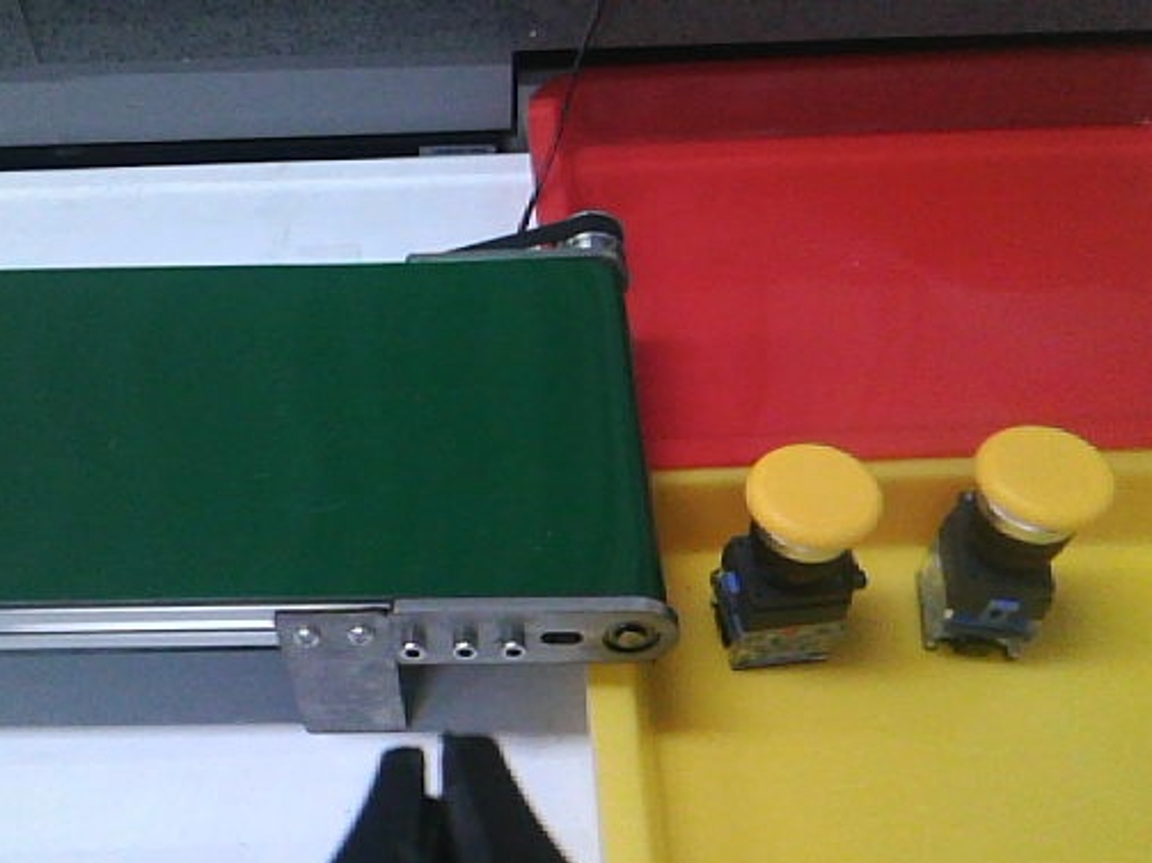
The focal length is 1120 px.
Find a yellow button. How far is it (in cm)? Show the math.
Location: (811, 493)
Opposite edges: (769, 454), (858, 543)
Size in pixels = sqrt((858 - 769)^2 + (543 - 454)^2) = 126 px
Actual size: about 3.6 cm
Depth = focal length * actual size / size in pixels = 1120 * 3.6 / 126 = 32.0 cm
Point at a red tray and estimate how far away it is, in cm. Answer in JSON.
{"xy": [898, 257], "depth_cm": 50.2}
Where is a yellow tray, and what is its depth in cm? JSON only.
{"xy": [892, 848], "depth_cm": 33.5}
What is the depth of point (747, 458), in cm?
39.4
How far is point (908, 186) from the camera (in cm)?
53.3
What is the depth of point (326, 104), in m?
0.555
